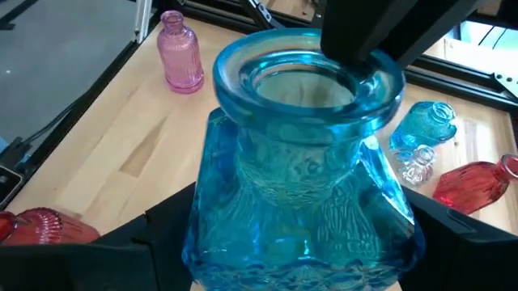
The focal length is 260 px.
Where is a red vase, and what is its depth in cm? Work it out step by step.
Pixel: (472, 186)
Endpoints: (470, 163), (487, 205)
Apparent span = sqrt((487 - 470)**2 + (205 - 163)**2) = 45 px
Real span ~ 6.0 cm
Depth = focal length * real span / apparent span = 260 * 6.0 / 45 = 34.7 cm
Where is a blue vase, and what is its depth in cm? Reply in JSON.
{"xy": [425, 128], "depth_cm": 37.7}
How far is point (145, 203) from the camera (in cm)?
36.0
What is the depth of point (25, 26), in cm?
158.0
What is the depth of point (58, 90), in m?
1.383
